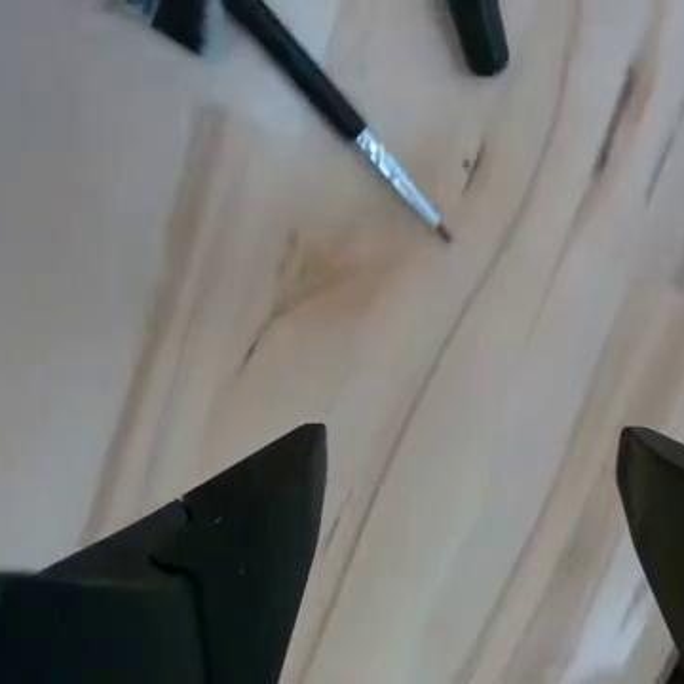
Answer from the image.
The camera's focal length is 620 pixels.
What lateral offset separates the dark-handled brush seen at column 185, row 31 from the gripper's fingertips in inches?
Left by 2.2 inches.
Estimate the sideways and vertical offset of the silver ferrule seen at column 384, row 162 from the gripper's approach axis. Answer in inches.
Left by 0.7 inches and up by 1.8 inches.
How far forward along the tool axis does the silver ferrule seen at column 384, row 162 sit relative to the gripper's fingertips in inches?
Around 2.3 inches.
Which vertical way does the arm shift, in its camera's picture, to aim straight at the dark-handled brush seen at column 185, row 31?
Up.
